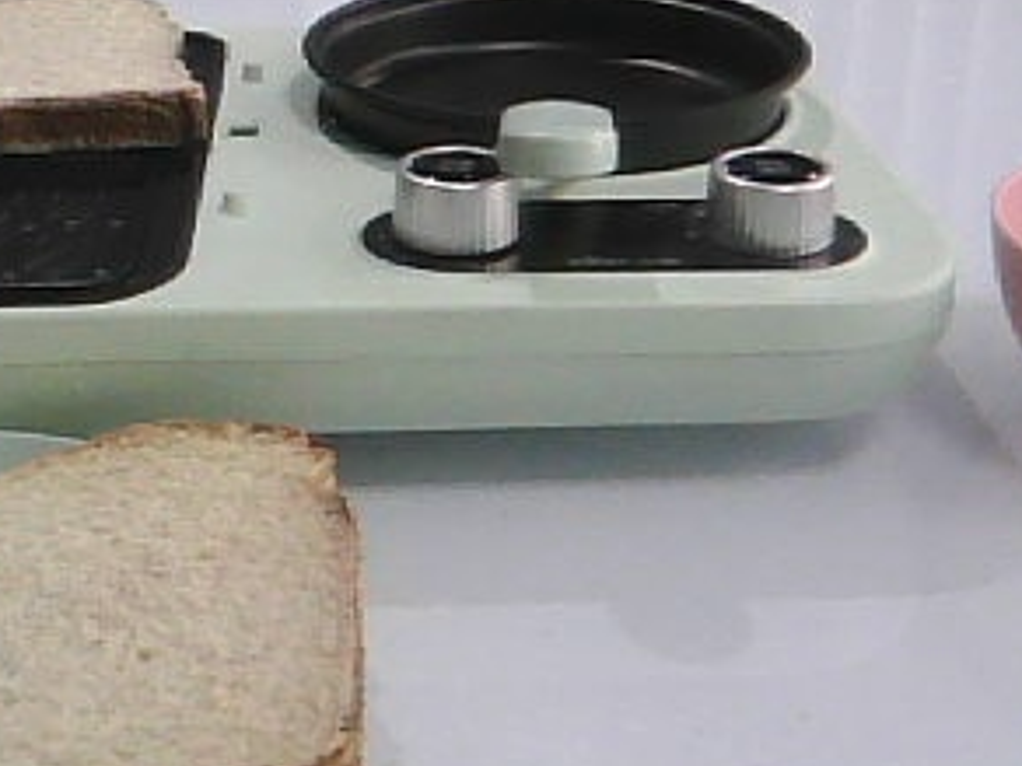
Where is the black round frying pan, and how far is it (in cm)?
(673, 71), 62.4 cm
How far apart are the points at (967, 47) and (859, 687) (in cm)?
53.6
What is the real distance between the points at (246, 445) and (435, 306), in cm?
6.1
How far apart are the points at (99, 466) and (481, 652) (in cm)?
10.0
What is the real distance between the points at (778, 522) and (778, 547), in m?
0.012
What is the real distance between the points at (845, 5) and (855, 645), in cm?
58.2
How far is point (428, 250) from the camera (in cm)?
44.8
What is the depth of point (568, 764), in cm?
35.9
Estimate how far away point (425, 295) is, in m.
0.434
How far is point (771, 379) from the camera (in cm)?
43.2
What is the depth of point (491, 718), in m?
0.374
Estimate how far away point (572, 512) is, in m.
0.452
